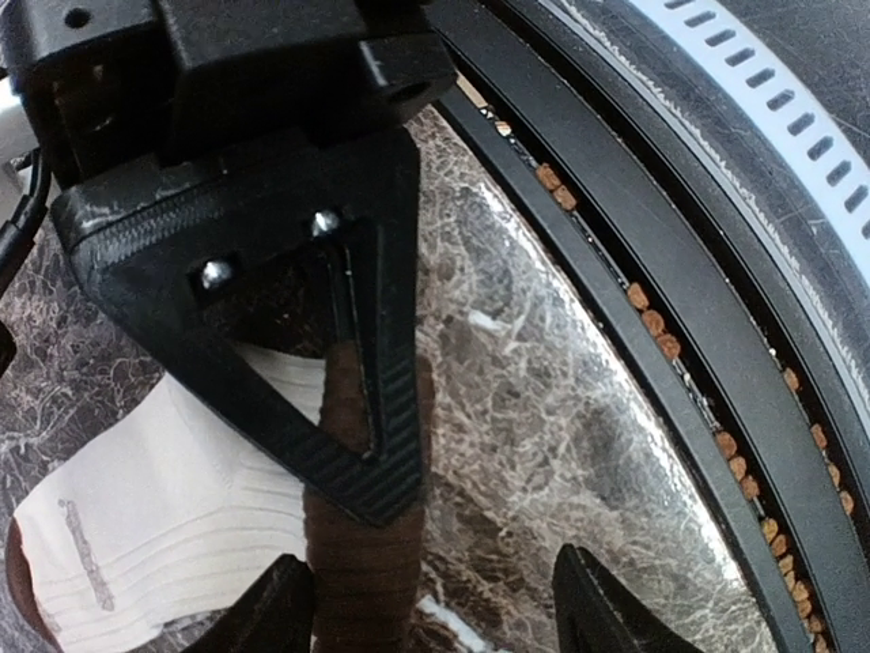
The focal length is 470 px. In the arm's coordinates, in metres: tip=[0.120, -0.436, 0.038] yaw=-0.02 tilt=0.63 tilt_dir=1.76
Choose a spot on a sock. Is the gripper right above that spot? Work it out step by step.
Sock: pixel (152, 529)
Going straight down, the gripper lands at: (448, 545)
Error right in the picture ≈ -0.101 m
Error up in the picture ≈ -0.006 m (as if seen from straight overhead; perspective puts the point's pixel above the landing spot)
Picture right, in the arm's axes = (cos(yaw), sin(yaw)) = (cos(-0.02), sin(-0.02)) = (1.000, -0.020)
Picture up, in the arm's axes = (-sin(yaw), cos(yaw)) = (0.020, 1.000)
Move = error right · picture right + error up · picture up = -0.101 · (1.000, -0.020) + (-0.006) · (0.020, 1.000) = (-0.101, -0.004) m
Target = tip + move = (0.120, -0.436) + (-0.101, -0.004) = (0.019, -0.440) m
Length of the move = √((-0.101)² + (-0.004)²) = 0.101 m
Lined up (within 0.02 m)? 0.101 ≥ 0.02, so no
